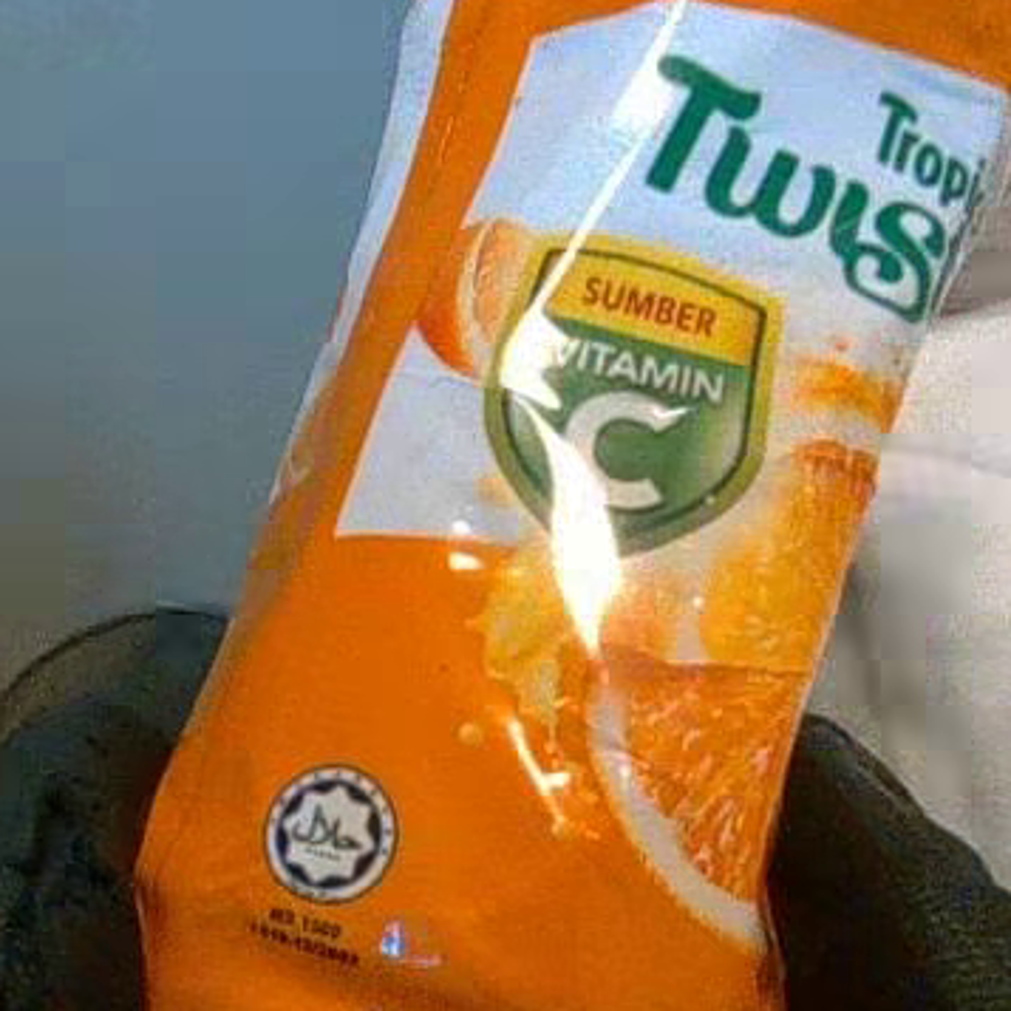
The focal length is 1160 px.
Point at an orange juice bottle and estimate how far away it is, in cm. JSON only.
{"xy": [454, 873], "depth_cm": 6.9}
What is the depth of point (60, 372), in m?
0.82
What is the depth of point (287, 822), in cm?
7.2
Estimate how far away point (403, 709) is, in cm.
7.2
